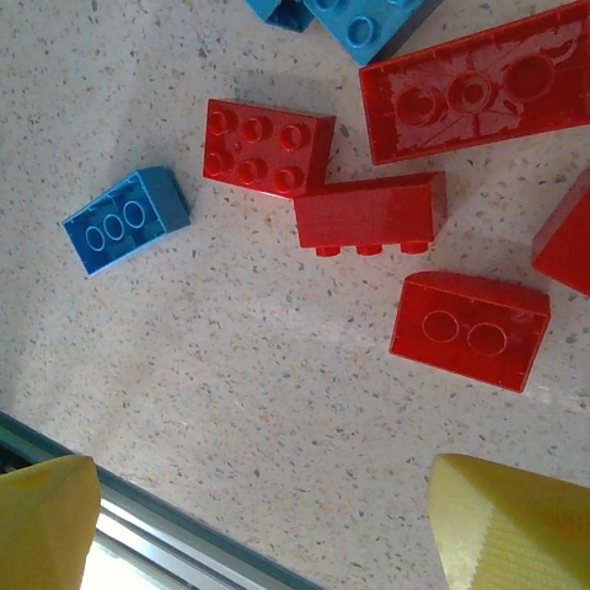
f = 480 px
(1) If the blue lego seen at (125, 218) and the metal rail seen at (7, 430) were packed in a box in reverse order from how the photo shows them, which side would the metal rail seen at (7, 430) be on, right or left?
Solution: Right
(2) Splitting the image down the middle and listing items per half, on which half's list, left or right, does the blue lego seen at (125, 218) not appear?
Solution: Right
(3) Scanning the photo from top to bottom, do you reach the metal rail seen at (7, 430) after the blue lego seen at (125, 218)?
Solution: Yes
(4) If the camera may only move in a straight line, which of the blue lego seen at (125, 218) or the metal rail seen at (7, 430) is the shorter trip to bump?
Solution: The blue lego
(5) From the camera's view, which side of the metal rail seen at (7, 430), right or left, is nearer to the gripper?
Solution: Right
